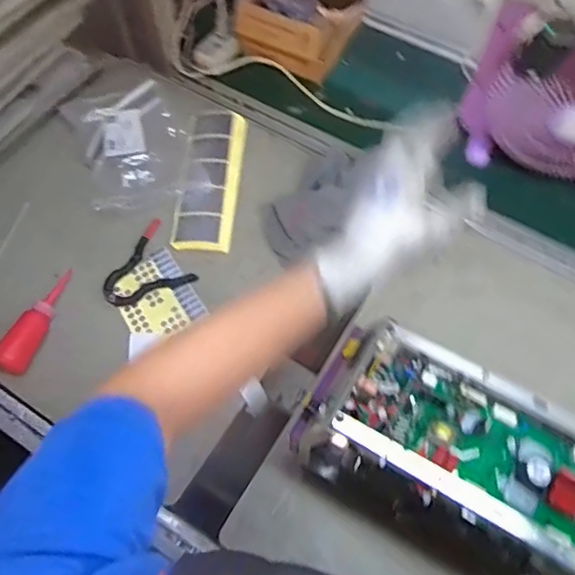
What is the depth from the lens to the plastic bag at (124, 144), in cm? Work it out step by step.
Edge pixels: (111, 92), (144, 208)
Actual size across the view ≈ 20.6 cm
Size in the image = √((144 - 111)² + (208 - 92)²) = 121 px
Focal length ≈ 540 px
Distance = focal length × actual size / size in the image = 540 × 20.6 / 121 = 91.9 cm
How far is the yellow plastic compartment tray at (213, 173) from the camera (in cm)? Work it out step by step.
Edge pixels: (220, 110), (199, 251)
Actual size across the view ≈ 23.8 cm
Size in the image = √((220 - 199)² + (251 - 110)²) = 143 px
Distance = focal length × actual size / size in the image = 540 × 23.8 / 143 = 89.9 cm
